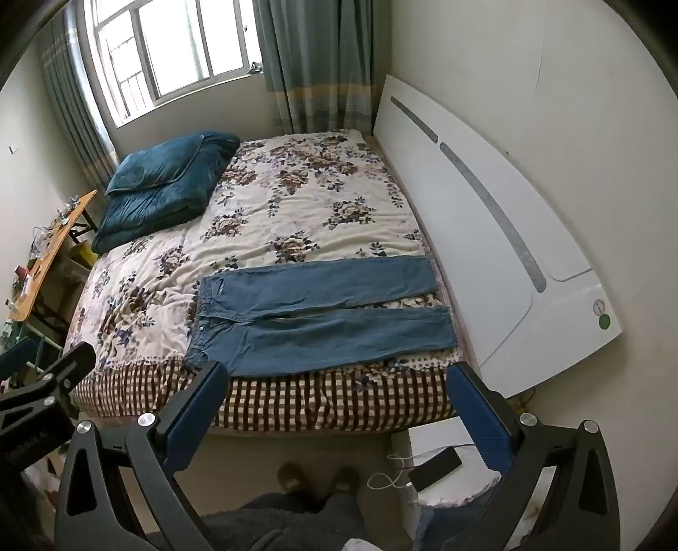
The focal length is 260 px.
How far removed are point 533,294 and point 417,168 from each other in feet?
2.680

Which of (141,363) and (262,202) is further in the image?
(262,202)

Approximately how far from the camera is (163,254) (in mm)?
1004

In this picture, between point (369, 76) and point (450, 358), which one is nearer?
point (450, 358)

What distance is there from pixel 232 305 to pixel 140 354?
40.7cm

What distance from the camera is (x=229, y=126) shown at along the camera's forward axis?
63.30 inches

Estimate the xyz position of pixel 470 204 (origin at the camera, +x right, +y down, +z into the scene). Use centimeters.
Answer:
(44.2, -27.6, 74.3)

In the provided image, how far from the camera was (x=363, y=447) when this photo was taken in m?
0.959

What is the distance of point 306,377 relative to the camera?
689 mm

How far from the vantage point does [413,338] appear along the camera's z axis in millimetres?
741

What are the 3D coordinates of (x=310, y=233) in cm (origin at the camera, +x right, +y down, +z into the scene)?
(-10.1, -21.9, 102.4)

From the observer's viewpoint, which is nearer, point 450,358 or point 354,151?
point 450,358

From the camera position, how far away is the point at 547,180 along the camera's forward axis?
0.454 metres

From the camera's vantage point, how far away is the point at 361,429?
0.630 metres

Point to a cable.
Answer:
[388,482]

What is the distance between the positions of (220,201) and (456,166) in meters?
1.103

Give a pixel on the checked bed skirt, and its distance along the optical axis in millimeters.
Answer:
[318,402], 631 millimeters

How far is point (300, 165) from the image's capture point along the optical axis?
131.6cm

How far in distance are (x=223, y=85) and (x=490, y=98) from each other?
1.749 meters
